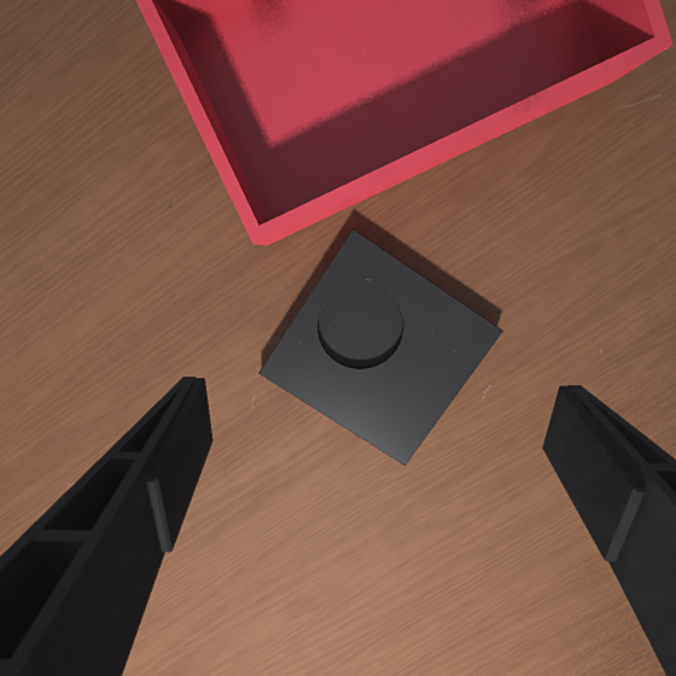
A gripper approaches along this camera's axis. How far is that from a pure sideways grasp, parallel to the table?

Around 80°

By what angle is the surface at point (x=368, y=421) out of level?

Around 0°

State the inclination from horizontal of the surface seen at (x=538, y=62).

Around 0°

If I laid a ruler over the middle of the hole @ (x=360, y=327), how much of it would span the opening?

Around 1.6 inches

